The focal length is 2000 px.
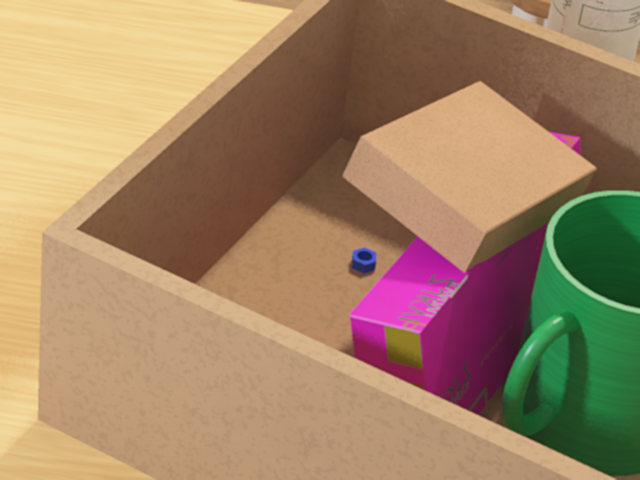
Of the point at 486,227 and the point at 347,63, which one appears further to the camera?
the point at 347,63

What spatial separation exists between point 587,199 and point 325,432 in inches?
7.65

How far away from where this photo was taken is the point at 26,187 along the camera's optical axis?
1.118 metres

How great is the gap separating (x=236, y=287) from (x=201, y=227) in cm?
4.4

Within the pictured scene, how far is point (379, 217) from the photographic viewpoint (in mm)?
1126

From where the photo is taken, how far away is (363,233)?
3.654 ft

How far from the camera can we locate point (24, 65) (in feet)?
3.956

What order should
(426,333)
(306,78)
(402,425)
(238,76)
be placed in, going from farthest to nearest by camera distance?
(306,78), (238,76), (426,333), (402,425)

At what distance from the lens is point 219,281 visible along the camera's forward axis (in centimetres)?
107.0

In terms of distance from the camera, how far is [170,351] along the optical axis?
35.61 inches

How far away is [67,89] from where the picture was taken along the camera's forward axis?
1.192m

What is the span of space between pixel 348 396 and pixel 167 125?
0.189 m

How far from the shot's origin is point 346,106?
1.164m

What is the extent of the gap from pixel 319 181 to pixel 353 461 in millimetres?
294

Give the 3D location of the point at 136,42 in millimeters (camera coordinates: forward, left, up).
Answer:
(1237, 113, 122)

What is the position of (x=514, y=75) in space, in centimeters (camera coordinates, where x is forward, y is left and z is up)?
(109.3, -10.6, 9.0)
